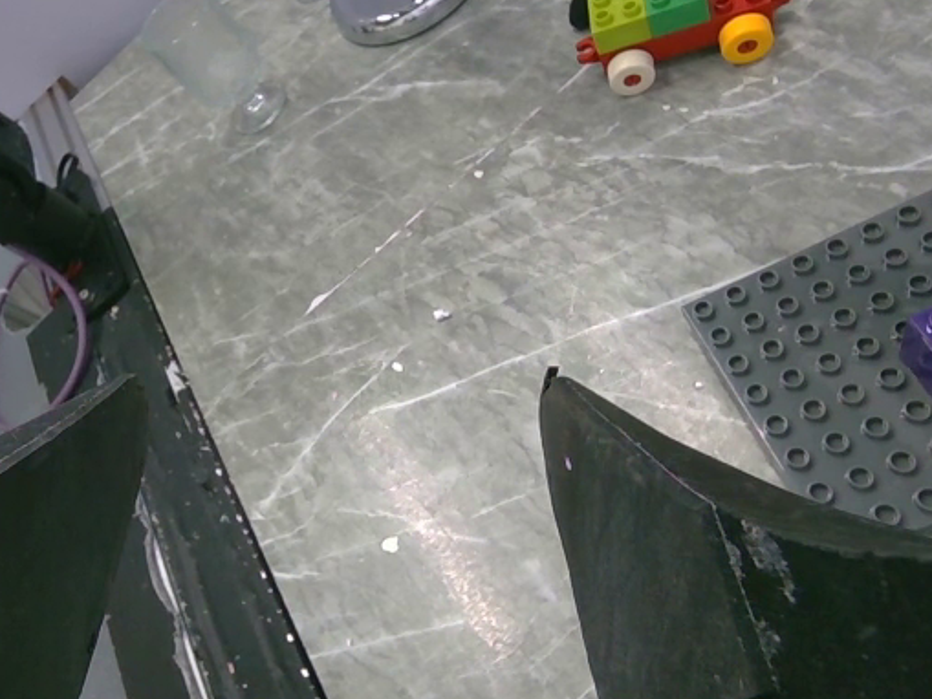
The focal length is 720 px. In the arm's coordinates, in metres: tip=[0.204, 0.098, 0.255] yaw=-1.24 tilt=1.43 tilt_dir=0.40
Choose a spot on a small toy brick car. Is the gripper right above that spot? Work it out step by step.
Small toy brick car: at (665, 15)
Spot straight below the gripper: (607, 584)
Gap right in the image: about 0.093 m
Gap up in the image: about 0.295 m
Image right, in the arm's axes = (cos(yaw), sin(yaw)) = (cos(-1.24), sin(-1.24)) = (0.325, -0.946)
Image up, in the arm's axes = (-sin(yaw), cos(yaw)) = (0.946, 0.325)
Move = gap right * image right + gap up * image up = 0.093 * (0.325, -0.946) + 0.295 * (0.946, 0.325) = (0.309, 0.008) m
Target = tip + move = (0.204, 0.098) + (0.309, 0.008) = (0.513, 0.106) m
Length of the move = sqrt(0.309^2 + 0.008^2) = 0.309 m
Lined up (within 0.02 m)? 0.309 >= 0.02, so no
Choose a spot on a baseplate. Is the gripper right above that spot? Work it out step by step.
Baseplate: at (802, 335)
Spot straight below the gripper: (607, 584)
Gap right in the image: about 0.108 m
Gap up in the image: about 0.095 m
Image right, in the arm's axes = (cos(yaw), sin(yaw)) = (cos(-1.24), sin(-1.24)) = (0.325, -0.946)
Image up, in the arm's axes = (-sin(yaw), cos(yaw)) = (0.946, 0.325)
Move = gap right * image right + gap up * image up = 0.108 * (0.325, -0.946) + 0.095 * (0.946, 0.325) = (0.125, -0.071) m
Target = tip + move = (0.204, 0.098) + (0.125, -0.071) = (0.329, 0.027) m
Length of the move = sqrt(0.125^2 + (-0.071)^2) = 0.144 m
Lined up (within 0.02 m)? 0.144 >= 0.02, so no
